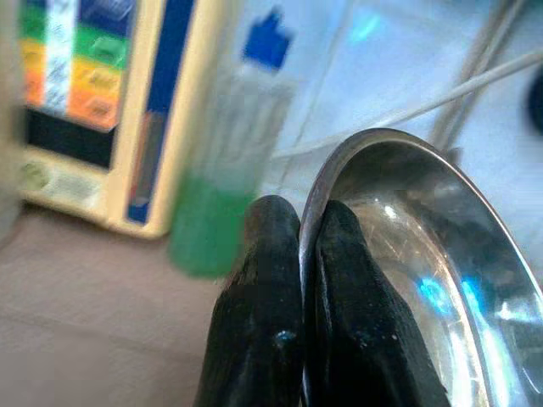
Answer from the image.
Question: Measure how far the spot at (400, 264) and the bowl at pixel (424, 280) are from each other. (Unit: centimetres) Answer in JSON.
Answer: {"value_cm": 2.0}

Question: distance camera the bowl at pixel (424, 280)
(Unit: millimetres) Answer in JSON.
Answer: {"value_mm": 185}

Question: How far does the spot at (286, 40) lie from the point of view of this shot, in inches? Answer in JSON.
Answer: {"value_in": 9.1}

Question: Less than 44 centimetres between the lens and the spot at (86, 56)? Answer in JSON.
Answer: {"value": true}

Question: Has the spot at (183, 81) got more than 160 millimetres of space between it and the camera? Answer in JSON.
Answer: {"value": true}

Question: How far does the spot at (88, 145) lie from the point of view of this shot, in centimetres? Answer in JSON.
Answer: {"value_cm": 23.8}

